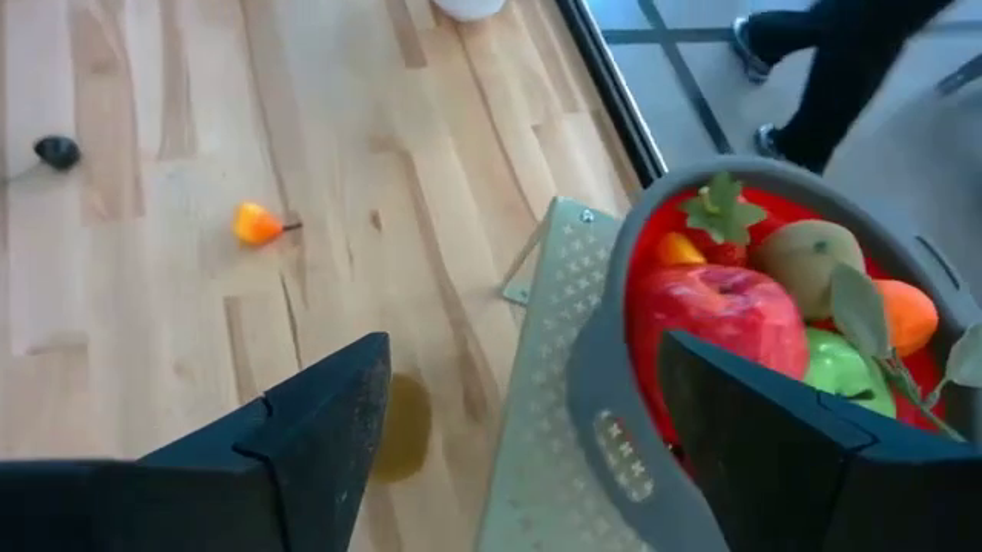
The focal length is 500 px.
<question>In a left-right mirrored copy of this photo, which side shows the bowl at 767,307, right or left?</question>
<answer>Left.</answer>
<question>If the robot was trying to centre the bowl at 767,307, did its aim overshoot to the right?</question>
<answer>No.</answer>
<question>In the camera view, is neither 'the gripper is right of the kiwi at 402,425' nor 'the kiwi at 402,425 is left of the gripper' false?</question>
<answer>Yes.</answer>
